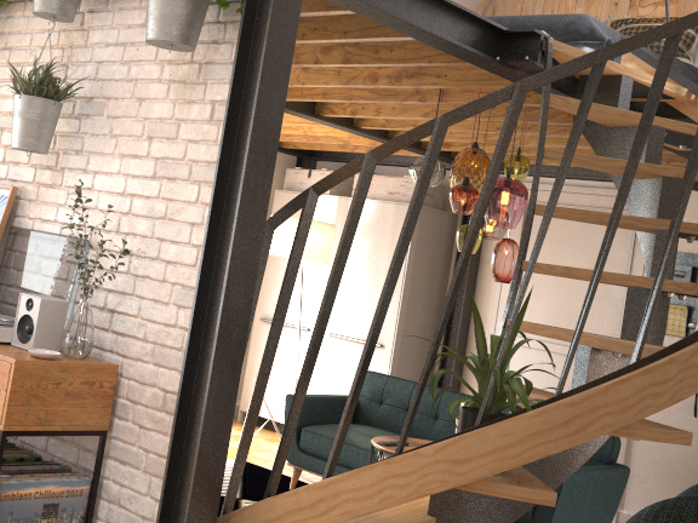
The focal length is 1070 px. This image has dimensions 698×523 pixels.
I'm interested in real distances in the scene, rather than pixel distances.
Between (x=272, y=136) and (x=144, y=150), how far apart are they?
0.64 meters

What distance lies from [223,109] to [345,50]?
5.21 feet

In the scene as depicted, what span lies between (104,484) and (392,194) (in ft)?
16.5

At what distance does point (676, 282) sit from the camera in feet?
12.4

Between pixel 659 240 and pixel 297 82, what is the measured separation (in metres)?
2.47

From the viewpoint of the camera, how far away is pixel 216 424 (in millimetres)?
3403

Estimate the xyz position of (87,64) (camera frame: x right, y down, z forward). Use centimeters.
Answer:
(-103, -77, 413)

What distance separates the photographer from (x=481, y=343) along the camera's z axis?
3.41 m

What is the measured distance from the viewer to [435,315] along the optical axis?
8588 mm

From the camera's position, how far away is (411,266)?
325 inches

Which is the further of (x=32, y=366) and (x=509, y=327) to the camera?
(x=32, y=366)

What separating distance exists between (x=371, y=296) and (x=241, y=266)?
5.03 m

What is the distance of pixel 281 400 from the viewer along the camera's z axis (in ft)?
29.1

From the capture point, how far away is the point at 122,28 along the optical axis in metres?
4.01

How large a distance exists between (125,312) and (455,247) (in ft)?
16.8

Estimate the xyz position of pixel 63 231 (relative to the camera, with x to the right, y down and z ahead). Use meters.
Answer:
(-1.11, -0.11, 4.10)

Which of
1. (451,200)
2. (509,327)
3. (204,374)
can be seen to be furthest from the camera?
(451,200)

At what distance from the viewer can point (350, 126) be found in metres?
7.22

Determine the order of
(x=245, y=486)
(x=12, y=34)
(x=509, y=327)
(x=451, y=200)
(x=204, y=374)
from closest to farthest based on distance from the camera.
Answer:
(x=509, y=327) < (x=204, y=374) < (x=12, y=34) < (x=451, y=200) < (x=245, y=486)

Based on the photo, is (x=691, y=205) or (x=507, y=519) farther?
(x=691, y=205)

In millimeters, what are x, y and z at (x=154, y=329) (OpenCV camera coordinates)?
(-673, 236, 3696)

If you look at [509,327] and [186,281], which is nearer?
[509,327]

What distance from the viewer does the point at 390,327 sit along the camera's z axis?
27.1 feet
